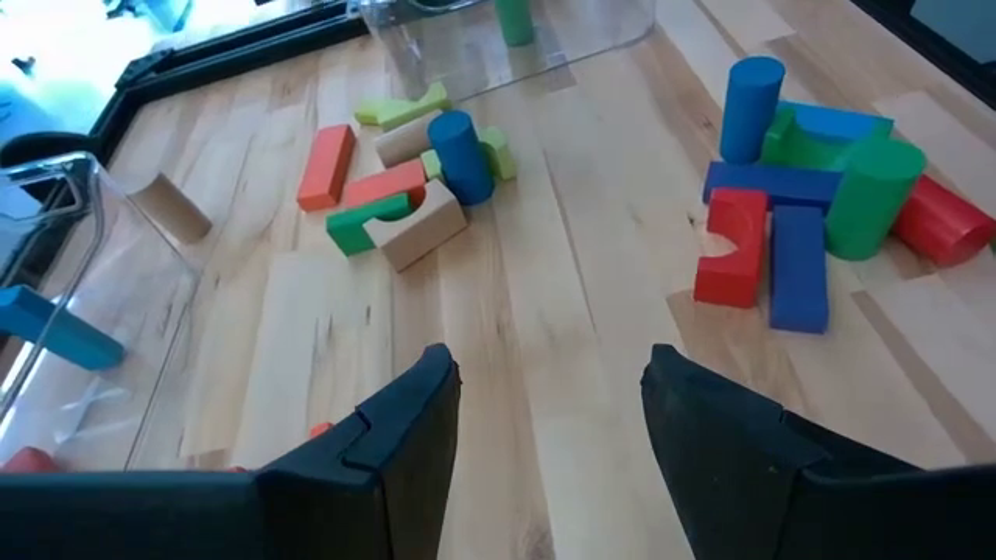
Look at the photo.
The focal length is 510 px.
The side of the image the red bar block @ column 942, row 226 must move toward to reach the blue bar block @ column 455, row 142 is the left.
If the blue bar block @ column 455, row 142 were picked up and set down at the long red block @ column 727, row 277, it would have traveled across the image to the right.
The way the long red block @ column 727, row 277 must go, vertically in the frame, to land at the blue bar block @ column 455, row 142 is up.
